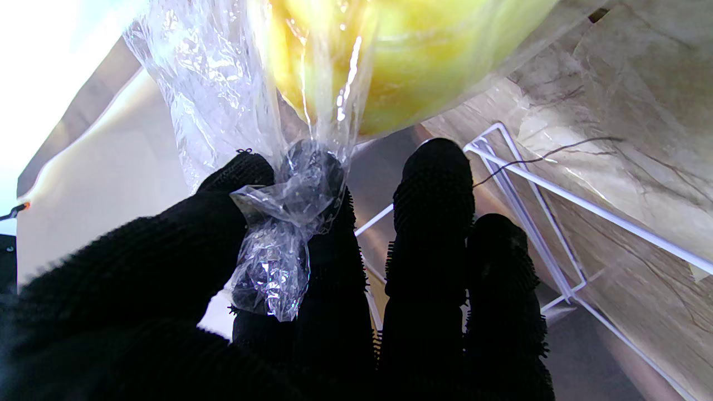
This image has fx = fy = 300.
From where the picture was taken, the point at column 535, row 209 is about 30.9 centimetres away.
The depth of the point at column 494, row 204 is 46.3 centimetres.
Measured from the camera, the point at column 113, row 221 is 72.6 centimetres away.
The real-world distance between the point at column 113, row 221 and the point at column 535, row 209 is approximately 86.4 centimetres.
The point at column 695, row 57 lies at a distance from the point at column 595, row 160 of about 8.5 centimetres.
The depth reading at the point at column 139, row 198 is 71.2 centimetres.
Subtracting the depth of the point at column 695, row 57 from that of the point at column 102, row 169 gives 70.1 centimetres.
